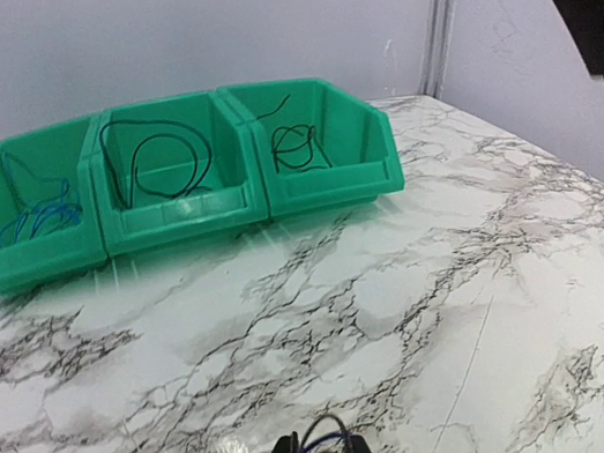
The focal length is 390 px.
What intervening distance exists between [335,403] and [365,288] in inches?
3.62

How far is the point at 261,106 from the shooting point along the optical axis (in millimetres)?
411

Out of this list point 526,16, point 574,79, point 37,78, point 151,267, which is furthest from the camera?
point 526,16

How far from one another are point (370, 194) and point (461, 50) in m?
0.490

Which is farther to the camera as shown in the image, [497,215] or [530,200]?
[530,200]

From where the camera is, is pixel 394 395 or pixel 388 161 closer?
pixel 394 395

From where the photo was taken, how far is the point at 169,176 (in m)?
0.391

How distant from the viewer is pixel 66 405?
0.180 meters

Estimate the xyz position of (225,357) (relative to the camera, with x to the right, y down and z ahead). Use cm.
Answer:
(-4.5, 7.5, 21.4)

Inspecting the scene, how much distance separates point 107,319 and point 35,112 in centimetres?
34.1

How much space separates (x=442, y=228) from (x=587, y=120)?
361 mm

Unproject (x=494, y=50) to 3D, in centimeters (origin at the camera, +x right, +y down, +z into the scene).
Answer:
(32.3, -30.4, 56.3)

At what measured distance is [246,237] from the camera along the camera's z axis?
31.0 centimetres

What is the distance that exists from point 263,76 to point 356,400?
1.587 feet

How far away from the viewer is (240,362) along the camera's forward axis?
0.212 metres

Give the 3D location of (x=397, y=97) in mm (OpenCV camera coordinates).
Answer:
(165, -226, 644)

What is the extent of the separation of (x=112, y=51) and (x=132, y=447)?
1.474 feet

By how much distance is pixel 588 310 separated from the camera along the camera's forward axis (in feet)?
0.769

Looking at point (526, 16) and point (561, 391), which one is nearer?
point (561, 391)

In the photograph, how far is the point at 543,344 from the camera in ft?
0.698

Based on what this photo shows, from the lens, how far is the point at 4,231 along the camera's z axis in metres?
0.280

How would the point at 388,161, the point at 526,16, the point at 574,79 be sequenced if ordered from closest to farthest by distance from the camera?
the point at 388,161
the point at 574,79
the point at 526,16

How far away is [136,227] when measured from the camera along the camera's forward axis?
0.834ft
